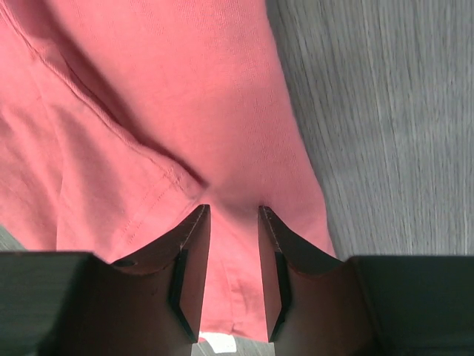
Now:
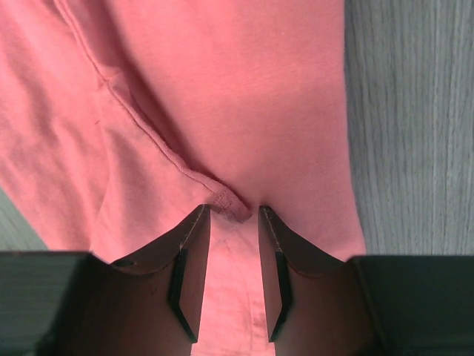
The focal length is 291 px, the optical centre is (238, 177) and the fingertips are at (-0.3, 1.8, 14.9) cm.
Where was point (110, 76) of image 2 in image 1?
[42, 48]
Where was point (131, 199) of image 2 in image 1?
[87, 175]
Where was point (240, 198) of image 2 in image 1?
[191, 174]
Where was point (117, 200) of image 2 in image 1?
[73, 177]
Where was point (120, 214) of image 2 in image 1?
[79, 191]
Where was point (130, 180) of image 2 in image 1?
[83, 156]
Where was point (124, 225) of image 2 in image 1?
[84, 202]
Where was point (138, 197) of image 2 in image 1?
[95, 173]
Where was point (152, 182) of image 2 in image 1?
[106, 157]
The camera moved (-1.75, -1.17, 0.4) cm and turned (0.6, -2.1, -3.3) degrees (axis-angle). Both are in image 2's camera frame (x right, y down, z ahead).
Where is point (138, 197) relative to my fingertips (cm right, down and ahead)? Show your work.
Match in image 1: (95, 173)
Lens distortion: small
With the camera's turn undone = (95, 173) rotated by (-0.6, 2.1, 3.3) degrees = (108, 168)
Shift in x = 108 - 138 = -30 px
Pixels from centre = 108 - 238 = -130 px
Depth = (focal length * move right - pixels from centre * move ahead) / shift = (291 * (-1.75) - (-130) * 0.4) / (-30) = (-509.25 - (-52)) / (-30) = -457.25 / (-30) = 15.2 cm
Right of the camera = (x - centre x) * depth / focal length = (138 - 238) * 15.2 / 291 = -5.2 cm
Down from the camera = (y - centre y) * depth / focal length = (197 - 177) * 15.2 / 291 = 1.0 cm
From the fingertips = (right, down, depth) - fingertips = (-5.2, 1.0, 15.2) - (-0.3, 1.8, 14.9) = (-4.9, -0.8, 0.3) cm
Is that point where the fingertips would close? maybe
